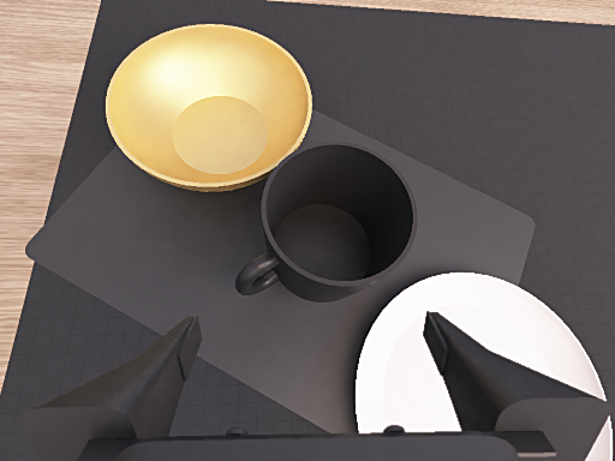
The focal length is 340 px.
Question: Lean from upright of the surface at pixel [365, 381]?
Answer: 57 deg

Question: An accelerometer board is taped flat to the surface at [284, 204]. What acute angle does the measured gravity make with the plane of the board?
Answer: 4 deg

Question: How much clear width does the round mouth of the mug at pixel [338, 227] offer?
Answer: 0.088 m

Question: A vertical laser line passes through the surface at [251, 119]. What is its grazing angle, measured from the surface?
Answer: 90 deg

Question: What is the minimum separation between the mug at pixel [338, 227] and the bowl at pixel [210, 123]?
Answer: 0.014 m

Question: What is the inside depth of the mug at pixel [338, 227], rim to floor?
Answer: 0.082 m

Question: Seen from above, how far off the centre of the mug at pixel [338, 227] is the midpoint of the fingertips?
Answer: 0.076 m

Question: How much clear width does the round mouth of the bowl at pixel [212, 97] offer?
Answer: 0.147 m

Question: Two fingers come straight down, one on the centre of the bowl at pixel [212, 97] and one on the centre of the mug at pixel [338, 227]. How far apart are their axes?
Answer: 0.137 m

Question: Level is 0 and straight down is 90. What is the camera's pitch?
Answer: 69 deg

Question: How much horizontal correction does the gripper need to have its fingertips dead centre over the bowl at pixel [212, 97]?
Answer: 0.188 m

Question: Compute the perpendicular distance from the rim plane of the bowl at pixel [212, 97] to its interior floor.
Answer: 0.045 m

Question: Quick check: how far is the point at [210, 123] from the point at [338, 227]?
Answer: 0.147 m

